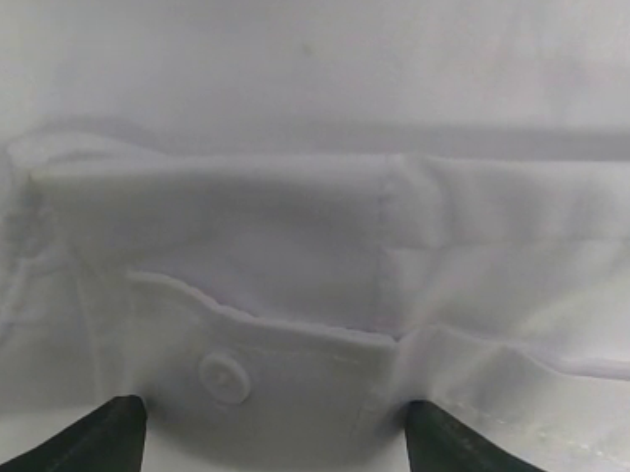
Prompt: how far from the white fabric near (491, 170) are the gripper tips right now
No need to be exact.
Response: 3 in

